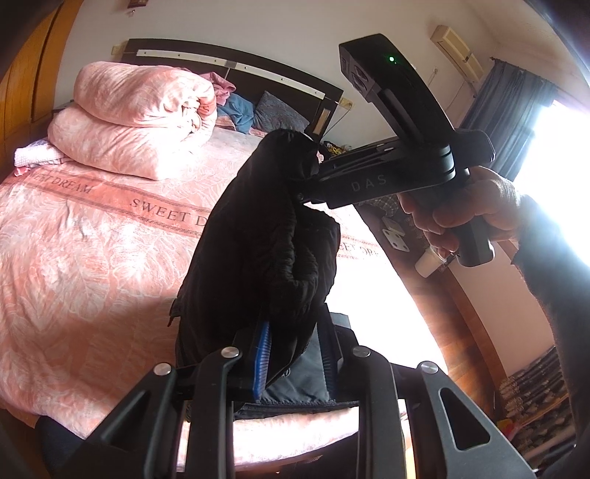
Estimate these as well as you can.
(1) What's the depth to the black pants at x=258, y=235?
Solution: 4.6 in.
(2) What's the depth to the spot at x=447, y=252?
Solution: 7.0 in.
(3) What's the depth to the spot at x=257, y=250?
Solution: 4.5 in.
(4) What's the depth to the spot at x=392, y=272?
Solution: 33.4 in.
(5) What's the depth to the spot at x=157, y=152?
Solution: 23.5 in.
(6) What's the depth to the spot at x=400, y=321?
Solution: 25.6 in.
